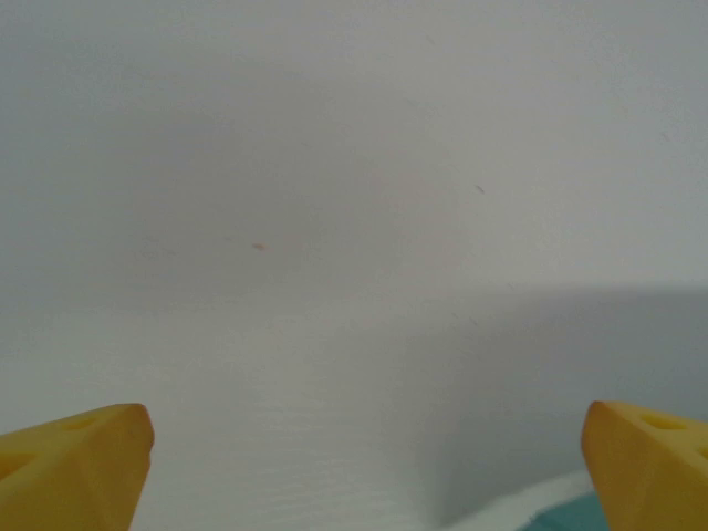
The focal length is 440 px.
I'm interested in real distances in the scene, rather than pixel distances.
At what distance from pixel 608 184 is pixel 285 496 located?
8.91 inches

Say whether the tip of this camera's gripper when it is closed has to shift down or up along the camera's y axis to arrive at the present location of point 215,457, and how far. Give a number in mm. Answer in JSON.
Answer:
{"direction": "down", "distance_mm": 35}

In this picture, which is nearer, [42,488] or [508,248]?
[42,488]

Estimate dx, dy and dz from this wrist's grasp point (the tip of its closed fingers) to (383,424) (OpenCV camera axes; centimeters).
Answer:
(1.1, 3.0, 8.3)

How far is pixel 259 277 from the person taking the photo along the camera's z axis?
0.172m

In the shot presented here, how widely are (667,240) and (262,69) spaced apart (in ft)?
0.777

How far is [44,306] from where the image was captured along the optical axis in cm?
14.8

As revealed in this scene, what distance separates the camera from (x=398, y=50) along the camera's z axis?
0.211m

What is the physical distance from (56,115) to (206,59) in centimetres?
6.1

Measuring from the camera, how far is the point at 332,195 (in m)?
0.188

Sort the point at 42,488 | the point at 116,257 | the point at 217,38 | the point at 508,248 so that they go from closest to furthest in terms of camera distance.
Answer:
the point at 42,488 < the point at 116,257 < the point at 217,38 < the point at 508,248

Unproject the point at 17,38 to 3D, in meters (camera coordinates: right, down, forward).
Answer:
(-0.124, -0.085, 0.160)

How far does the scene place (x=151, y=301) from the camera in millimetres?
159

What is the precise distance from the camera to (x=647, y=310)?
9.07 inches

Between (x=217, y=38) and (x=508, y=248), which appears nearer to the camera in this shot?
(x=217, y=38)

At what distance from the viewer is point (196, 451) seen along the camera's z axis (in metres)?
0.154

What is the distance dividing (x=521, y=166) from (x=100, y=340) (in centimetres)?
20.5

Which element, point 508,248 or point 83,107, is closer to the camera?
point 83,107

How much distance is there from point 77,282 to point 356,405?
4.46 inches

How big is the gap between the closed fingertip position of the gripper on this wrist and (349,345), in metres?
0.085

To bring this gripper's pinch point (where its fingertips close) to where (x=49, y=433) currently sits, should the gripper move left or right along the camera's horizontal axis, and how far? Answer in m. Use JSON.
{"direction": "left", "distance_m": 0.056}

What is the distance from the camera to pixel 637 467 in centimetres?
7.6

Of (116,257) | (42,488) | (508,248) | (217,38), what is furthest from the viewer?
(508,248)

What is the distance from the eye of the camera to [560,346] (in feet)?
0.686

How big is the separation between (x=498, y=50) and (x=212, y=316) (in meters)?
0.200

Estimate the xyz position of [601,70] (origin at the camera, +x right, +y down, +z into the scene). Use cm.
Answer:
(14.7, -11.4, 25.2)

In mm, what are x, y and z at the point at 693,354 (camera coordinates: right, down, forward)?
(187, 49, 235)
